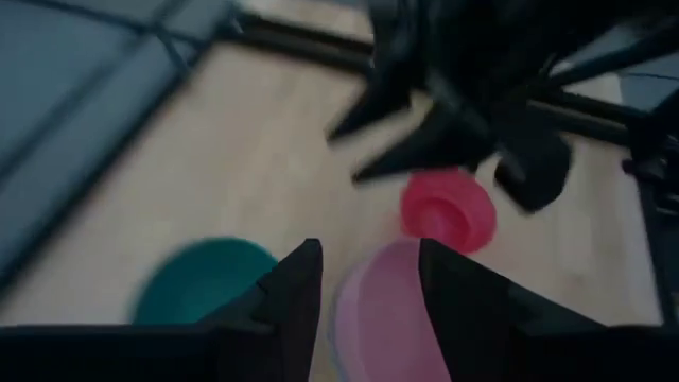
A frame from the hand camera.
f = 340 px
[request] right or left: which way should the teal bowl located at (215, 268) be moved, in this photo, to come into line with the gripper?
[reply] Right.
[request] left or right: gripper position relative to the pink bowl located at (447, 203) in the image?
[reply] Left.
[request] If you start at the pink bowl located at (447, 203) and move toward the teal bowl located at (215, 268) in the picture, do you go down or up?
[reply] Down.
